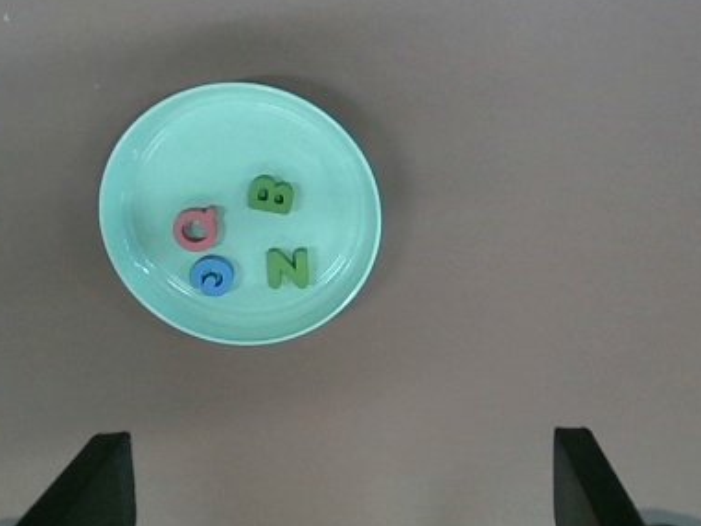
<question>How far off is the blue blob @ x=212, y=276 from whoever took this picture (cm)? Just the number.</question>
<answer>53.2</answer>
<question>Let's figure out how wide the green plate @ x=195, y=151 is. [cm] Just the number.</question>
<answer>19.6</answer>
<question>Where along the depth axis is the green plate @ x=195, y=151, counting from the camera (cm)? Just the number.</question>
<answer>50.7</answer>
